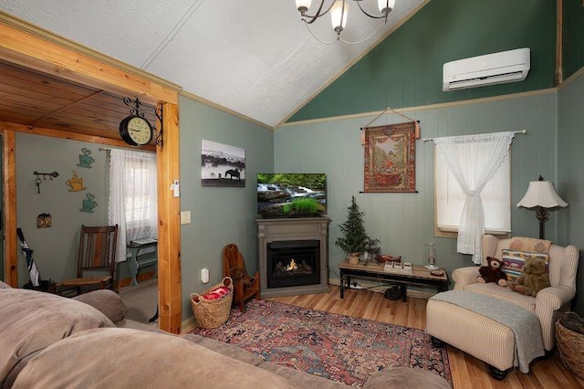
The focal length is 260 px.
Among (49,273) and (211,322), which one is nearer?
(211,322)

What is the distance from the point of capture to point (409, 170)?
3510 millimetres

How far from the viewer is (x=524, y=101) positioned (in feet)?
9.78

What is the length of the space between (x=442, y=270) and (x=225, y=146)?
306 cm

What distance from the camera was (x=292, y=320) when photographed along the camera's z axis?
9.36 feet

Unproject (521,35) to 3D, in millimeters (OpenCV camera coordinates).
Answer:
(2636, -1829, 2982)

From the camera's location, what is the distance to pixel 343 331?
2611 mm

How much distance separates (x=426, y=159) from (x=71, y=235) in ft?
16.5

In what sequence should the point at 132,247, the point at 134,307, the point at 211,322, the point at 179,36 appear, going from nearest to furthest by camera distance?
the point at 179,36
the point at 211,322
the point at 134,307
the point at 132,247

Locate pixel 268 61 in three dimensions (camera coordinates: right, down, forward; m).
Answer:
(-0.27, -1.52, 2.98)

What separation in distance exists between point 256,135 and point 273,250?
172 centimetres

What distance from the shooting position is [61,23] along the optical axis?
1.68 m

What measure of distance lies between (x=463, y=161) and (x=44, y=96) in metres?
4.57

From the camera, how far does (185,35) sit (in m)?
2.18

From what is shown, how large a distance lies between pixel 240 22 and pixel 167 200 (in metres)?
1.79

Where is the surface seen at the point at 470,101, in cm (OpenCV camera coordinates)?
(220, -114, 320)

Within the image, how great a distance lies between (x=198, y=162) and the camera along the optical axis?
2881 mm

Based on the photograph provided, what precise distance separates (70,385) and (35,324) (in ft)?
1.57

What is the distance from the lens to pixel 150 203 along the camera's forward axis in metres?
4.45

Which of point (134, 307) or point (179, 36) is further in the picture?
point (134, 307)

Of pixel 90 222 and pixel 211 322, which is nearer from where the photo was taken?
pixel 211 322

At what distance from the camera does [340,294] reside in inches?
137

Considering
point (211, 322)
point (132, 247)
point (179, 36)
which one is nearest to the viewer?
point (179, 36)
